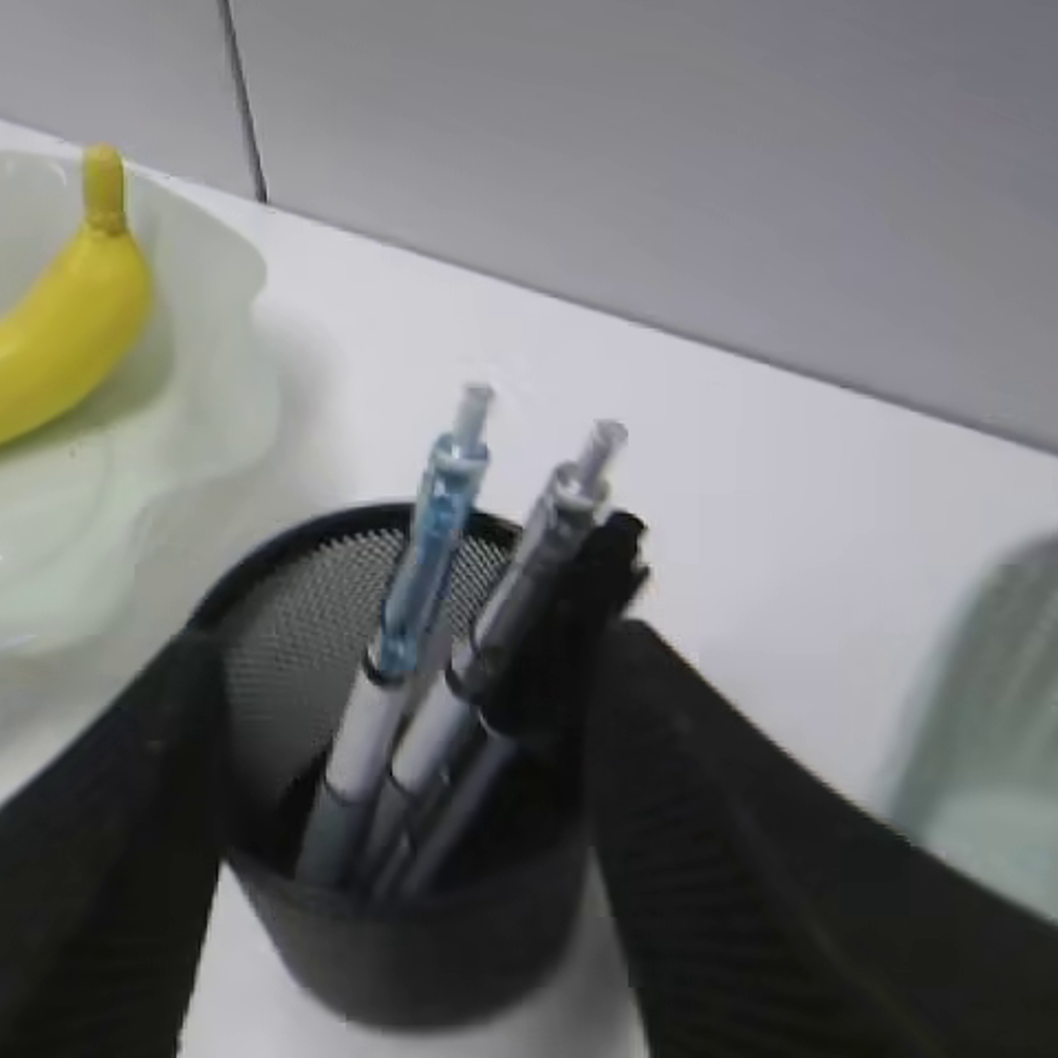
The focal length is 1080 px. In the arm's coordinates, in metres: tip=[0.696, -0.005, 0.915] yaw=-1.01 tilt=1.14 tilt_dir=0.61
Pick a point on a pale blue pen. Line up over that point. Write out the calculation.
Pale blue pen: at (355, 772)
Spot straight below the gripper: (456, 925)
Gap right in the picture ≈ -0.017 m
Gap up in the picture ≈ 0.028 m
Picture right, in the arm's axes = (cos(yaw), sin(yaw)) = (cos(-1.01), sin(-1.01)) = (0.532, -0.847)
Picture up, in the arm's axes = (-sin(yaw), cos(yaw)) = (0.847, 0.532)
Move = gap right × picture right + gap up × picture up = -0.017 × (0.532, -0.847) + 0.028 × (0.847, 0.532) = (0.015, 0.029) m
New position = tip + move = (0.696, -0.005) + (0.015, 0.029) = (0.711, 0.024) m
Distance to move = √(0.015² + 0.029²) = 0.033 m
Already lined up (within 0.02 m)? 0.033 ≥ 0.02, so no
